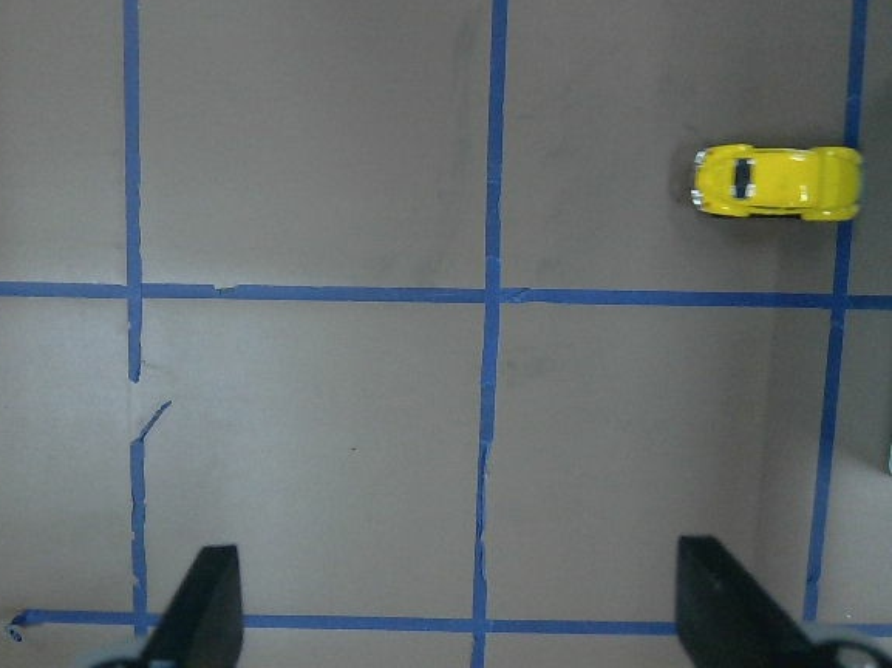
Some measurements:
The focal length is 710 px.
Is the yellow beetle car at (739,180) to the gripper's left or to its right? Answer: right
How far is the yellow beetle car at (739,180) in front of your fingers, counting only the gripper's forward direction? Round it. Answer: 31 cm
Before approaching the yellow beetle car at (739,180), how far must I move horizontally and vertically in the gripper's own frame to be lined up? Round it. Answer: 21 cm right / 11 cm up
